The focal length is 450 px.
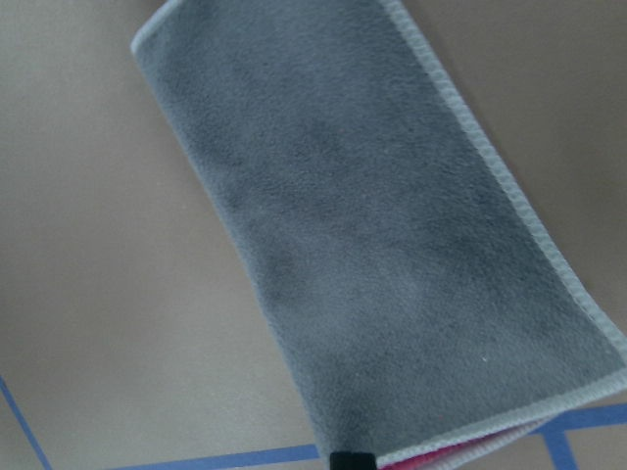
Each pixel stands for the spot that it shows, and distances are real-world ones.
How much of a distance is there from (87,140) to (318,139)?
0.491 feet

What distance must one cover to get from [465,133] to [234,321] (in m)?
0.16

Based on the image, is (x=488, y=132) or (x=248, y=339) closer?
(x=488, y=132)

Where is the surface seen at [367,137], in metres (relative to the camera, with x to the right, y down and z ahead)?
(0.025, -0.044, 0.206)

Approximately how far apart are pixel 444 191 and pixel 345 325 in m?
0.08

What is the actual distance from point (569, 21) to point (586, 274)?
0.322 feet

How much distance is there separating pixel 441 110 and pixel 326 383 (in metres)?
0.14

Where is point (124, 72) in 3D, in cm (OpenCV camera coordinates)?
(-10.3, -8.8, 24.6)

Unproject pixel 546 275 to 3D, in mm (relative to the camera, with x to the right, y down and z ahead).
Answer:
(99, 18, 192)

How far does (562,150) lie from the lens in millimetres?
177

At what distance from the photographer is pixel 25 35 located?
0.27 m

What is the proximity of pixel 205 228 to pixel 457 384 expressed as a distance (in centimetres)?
15.2

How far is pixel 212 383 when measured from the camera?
0.29 metres

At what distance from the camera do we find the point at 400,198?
0.669ft

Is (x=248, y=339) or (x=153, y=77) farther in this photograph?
(x=248, y=339)

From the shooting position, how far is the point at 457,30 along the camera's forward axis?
17.9 cm

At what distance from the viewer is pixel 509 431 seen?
20.8 cm

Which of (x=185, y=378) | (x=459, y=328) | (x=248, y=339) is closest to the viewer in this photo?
(x=459, y=328)

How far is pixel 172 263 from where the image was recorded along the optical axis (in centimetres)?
27.2

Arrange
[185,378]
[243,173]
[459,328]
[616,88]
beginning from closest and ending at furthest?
[616,88], [459,328], [243,173], [185,378]

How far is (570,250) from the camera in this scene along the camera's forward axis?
7.23 inches

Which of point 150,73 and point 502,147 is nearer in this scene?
point 502,147

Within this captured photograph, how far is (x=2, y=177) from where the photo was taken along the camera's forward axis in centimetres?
30.9
